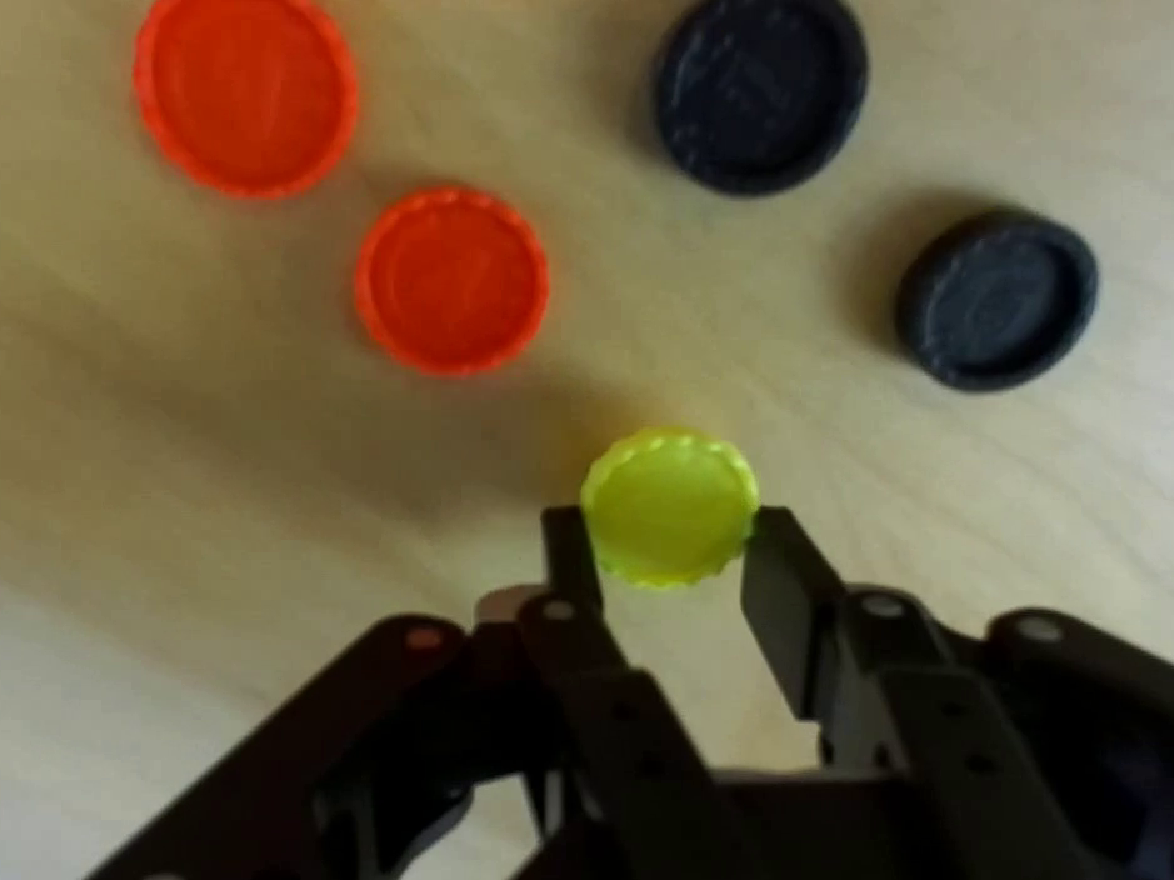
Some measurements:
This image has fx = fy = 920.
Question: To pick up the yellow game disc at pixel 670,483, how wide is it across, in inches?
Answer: 1.2 inches.

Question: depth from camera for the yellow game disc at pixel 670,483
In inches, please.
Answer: 6.2 inches.

